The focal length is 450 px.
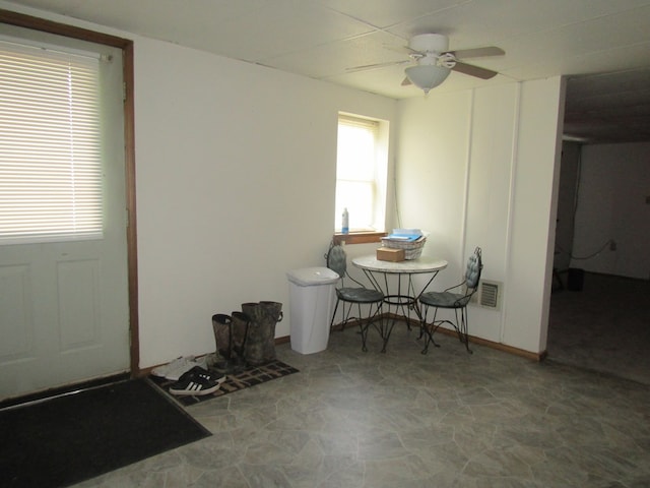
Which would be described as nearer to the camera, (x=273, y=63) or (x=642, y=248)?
(x=273, y=63)

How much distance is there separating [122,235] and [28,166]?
26.8 inches

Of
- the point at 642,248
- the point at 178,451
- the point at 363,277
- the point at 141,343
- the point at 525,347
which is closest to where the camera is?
the point at 178,451

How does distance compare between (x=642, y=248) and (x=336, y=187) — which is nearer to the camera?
(x=336, y=187)

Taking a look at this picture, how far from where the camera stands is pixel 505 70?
3471mm

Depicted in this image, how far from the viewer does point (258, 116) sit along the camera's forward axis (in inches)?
143

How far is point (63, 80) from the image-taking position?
9.03ft

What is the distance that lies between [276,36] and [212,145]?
956 millimetres

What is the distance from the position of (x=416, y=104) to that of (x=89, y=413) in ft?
12.8

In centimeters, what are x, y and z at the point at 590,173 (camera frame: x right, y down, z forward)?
(465, -124, 781)

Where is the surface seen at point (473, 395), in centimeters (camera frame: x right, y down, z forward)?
(102, 104, 307)

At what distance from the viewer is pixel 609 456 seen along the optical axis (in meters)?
2.38

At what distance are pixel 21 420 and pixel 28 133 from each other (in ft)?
5.48

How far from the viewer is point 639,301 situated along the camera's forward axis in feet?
19.7

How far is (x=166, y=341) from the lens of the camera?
10.8 feet

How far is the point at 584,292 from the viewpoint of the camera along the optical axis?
21.4ft

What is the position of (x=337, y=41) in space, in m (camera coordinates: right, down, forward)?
(0.08, -1.32, 2.92)

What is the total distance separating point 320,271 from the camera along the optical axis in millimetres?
3867

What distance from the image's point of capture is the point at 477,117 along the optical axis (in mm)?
4113

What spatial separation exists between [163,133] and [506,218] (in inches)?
115

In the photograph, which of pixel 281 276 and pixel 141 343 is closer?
pixel 141 343

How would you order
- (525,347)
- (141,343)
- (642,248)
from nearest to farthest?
(141,343), (525,347), (642,248)

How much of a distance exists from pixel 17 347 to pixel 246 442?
1.55m
